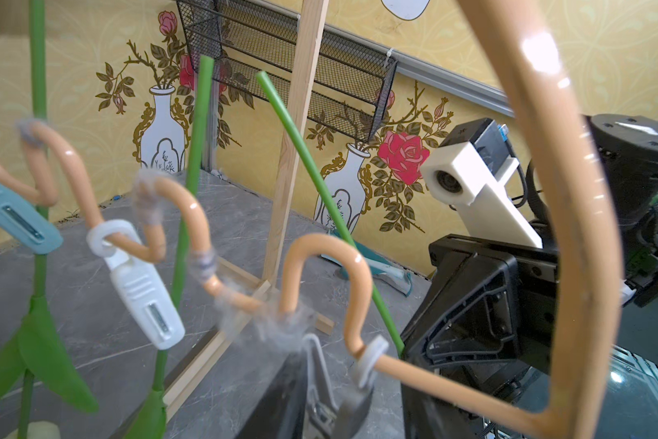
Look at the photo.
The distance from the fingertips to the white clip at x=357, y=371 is 1.7 cm.
